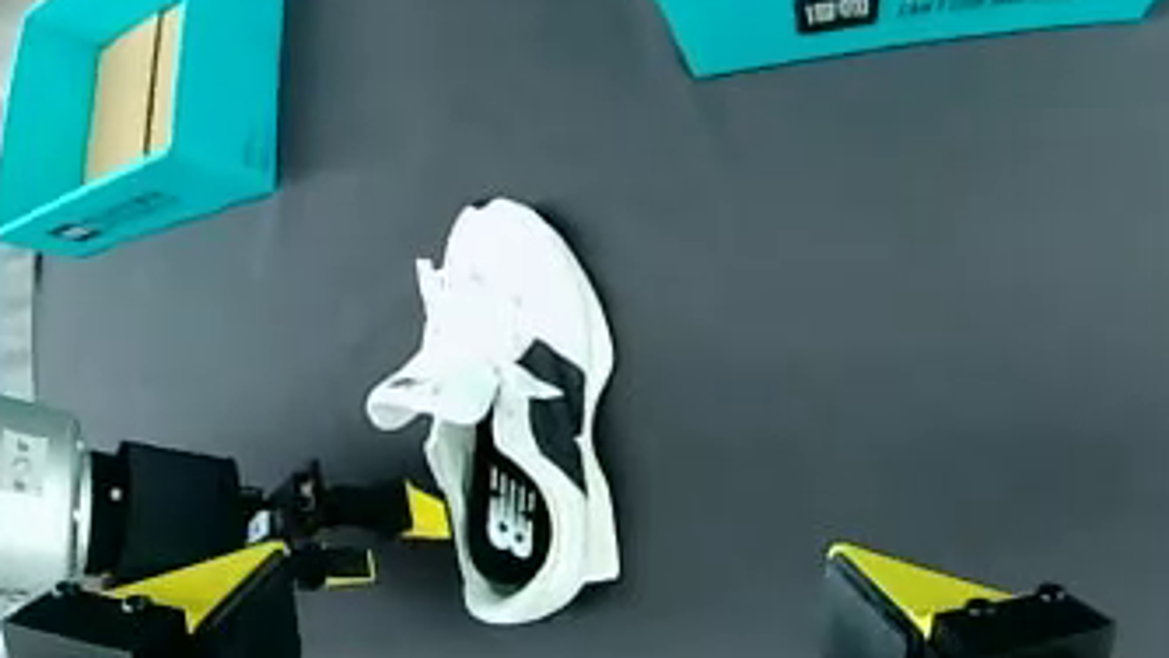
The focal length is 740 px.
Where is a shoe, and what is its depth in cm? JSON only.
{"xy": [512, 365], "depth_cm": 46.5}
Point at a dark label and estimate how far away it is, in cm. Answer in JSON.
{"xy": [838, 8], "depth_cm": 42.1}
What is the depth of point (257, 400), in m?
0.641
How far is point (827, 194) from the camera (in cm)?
48.0
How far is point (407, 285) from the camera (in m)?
0.592
